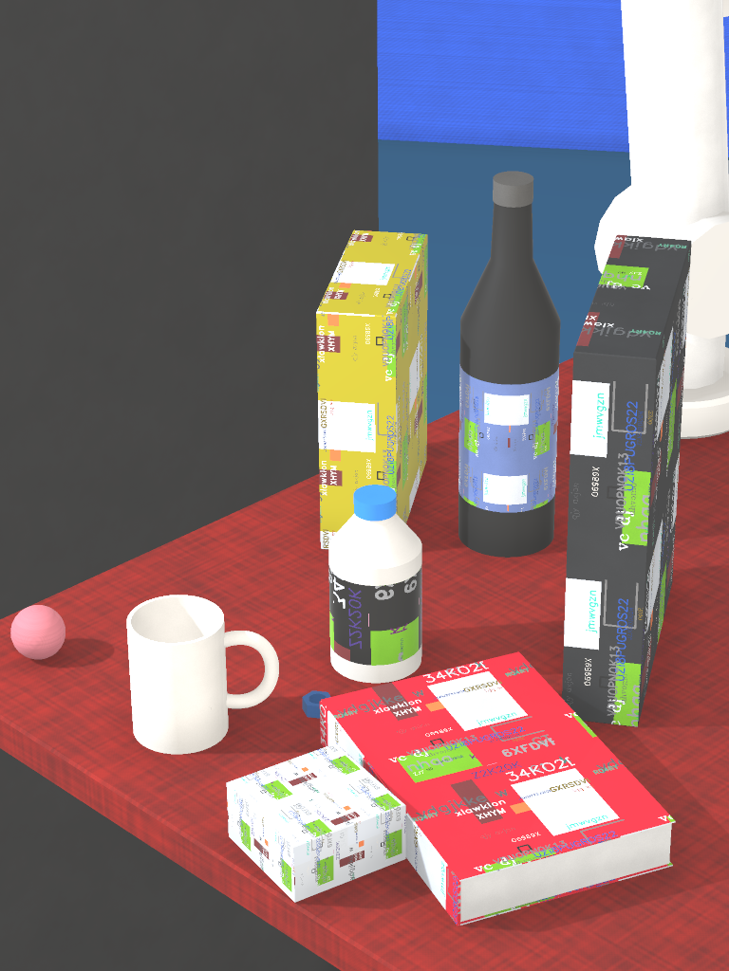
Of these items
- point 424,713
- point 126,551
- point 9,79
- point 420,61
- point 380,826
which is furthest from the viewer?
point 420,61

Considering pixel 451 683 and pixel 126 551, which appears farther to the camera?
pixel 126 551

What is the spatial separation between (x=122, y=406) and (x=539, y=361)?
589 millimetres

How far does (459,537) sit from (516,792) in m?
0.40

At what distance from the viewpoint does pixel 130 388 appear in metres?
2.38

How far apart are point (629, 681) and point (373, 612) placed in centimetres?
18.8

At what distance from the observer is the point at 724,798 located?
1693 millimetres

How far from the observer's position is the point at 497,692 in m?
1.75

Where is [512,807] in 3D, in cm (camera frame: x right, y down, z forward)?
(9.5, 20.7, 162.6)

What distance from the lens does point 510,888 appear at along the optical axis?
5.189 ft

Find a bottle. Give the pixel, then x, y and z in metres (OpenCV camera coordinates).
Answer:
[375,592], at (0.008, 0.075, 1.787)

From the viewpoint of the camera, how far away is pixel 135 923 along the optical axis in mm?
2640

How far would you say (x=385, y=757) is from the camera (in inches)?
66.03

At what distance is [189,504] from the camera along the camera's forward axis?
2.48 m

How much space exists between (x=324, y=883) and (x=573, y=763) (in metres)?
0.19

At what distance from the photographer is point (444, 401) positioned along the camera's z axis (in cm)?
424.5

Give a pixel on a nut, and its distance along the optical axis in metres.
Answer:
(313, 703), 1.795 metres

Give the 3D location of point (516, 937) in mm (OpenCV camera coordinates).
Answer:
(94, 279, 1565)
